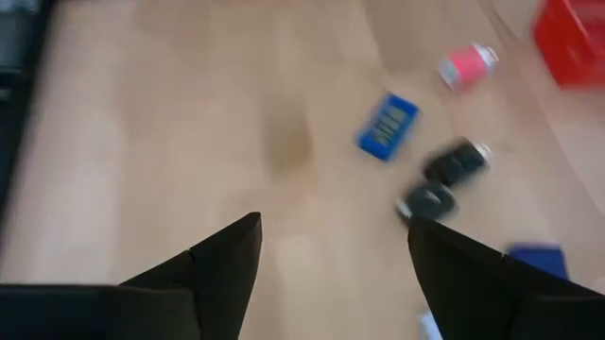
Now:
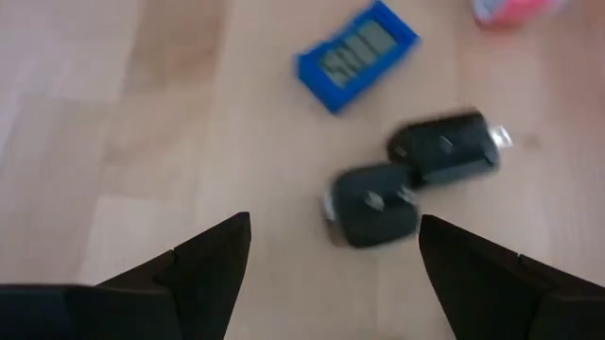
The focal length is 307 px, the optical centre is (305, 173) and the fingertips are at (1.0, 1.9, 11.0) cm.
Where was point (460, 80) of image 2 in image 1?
[451, 123]
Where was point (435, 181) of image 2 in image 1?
[457, 181]
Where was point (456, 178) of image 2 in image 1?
[468, 178]
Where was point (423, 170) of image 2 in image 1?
[449, 178]
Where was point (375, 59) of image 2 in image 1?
[399, 126]
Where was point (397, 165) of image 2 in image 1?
[433, 180]
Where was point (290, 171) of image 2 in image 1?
[372, 198]
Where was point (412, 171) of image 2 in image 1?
[442, 181]
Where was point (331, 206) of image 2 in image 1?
[406, 207]
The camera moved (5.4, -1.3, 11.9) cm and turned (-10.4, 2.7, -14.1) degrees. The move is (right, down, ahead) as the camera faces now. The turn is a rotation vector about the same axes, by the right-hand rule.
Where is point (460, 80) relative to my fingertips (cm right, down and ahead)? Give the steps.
Same point in image 1: (451, 123)
Lens distortion: small
With the camera's turn undone = (451, 123) rotated by (10.4, -2.7, 14.1) degrees = (453, 103)
Parallax in y = 103 - 80 = 23 px
Pixels from centre = 103 - 173 = -70 px
Depth = (focal length · move down - pixels from centre · move ahead) / parallax = (307 · (-1.3) - (-70) · 11.9) / 23 = (-399.1 - (-833)) / 23 = 433.9 / 23 = 18.9 cm
Right of the camera ≈ 9.7 cm
Down from the camera ≈ -5.7 cm
Offset = (right, down, depth) - fingertips = (9.7, -5.7, 18.9) - (1.0, 1.9, 11.0) = (8.7, -7.6, 7.9) cm
Between the fingers? no
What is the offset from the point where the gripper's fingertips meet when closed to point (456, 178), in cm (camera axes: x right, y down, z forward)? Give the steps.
Same point in image 1: (468, 178)
Lens distortion: small
With the camera's turn undone = (468, 178) rotated by (10.4, -2.7, 14.1) degrees = (451, 160)
Parallax in y = 160 - 178 = -18 px
Pixels from centre = 160 - 173 = -13 px
Depth = (focal length · move down - pixels from centre · move ahead) / parallax = (307 · (-1.3) - (-13) · 11.9) / (-18) = (-399.1 - (-154.7)) / (-18) = -244.4 / (-18) = 13.6 cm
Right of the camera = (x - centre x) · depth / focal length = (456 - 305) · 13.6 / 307 = 6.7 cm
Down from the camera = (y - centre y) · depth / focal length = (178 - 173) · 13.6 / 307 = 0.2 cm
Offset = (right, down, depth) - fingertips = (6.7, 0.2, 13.6) - (1.0, 1.9, 11.0) = (5.7, -1.7, 2.6) cm
Between the fingers? no
